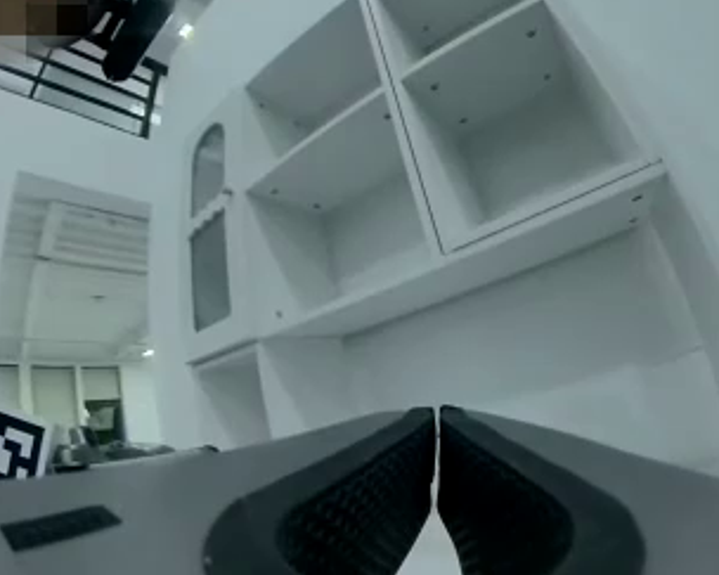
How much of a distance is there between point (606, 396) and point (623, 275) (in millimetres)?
209

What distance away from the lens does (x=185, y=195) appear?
3.082ft

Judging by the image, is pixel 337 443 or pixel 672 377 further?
pixel 672 377

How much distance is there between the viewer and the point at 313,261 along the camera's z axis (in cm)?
86.4

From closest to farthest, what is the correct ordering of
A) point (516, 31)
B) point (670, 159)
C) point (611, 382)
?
point (670, 159) < point (516, 31) < point (611, 382)

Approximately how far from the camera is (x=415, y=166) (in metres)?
0.49

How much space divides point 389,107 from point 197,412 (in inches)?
31.81

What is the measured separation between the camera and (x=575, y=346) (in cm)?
54.9

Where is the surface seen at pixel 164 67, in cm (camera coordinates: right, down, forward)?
(-165.9, -167.7, 248.2)

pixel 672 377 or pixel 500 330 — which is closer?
pixel 672 377

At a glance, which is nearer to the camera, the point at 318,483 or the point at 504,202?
the point at 318,483

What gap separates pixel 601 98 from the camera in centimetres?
35.0

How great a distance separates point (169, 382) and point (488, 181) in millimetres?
1568

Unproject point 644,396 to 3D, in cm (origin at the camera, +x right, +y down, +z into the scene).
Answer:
(45.1, 19.9, 46.7)

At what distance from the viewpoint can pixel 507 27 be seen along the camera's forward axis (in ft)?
1.35

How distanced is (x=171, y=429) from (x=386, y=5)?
1.76 m

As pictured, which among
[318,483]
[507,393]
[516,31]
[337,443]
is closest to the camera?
[318,483]

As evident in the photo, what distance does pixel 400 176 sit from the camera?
78.3cm

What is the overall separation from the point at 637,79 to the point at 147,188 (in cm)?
240.5

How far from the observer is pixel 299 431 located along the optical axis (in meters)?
0.69

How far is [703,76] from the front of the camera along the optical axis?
0.36m

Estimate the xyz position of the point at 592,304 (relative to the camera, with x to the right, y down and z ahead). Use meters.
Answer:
(0.393, 0.040, 0.531)

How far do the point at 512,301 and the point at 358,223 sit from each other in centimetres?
41.4
